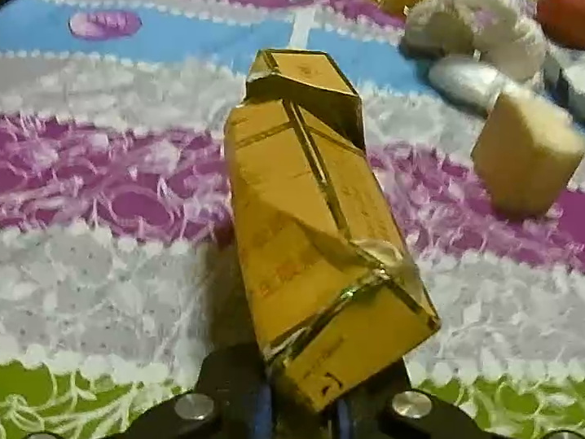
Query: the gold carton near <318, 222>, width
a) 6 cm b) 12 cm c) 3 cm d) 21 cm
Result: c
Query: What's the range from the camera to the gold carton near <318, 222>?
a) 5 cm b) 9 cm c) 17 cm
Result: b
